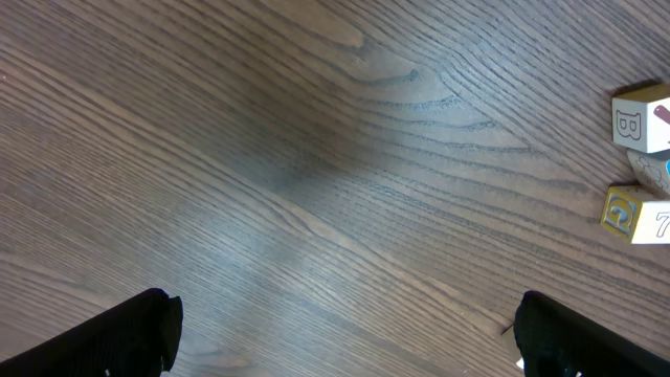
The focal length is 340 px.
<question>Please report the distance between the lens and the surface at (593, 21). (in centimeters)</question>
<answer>20.1 centimeters</answer>
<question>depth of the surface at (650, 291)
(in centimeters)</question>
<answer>26.5 centimeters</answer>
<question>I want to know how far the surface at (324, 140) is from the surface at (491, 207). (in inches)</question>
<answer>5.1 inches</answer>
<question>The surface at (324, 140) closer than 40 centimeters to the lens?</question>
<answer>yes</answer>
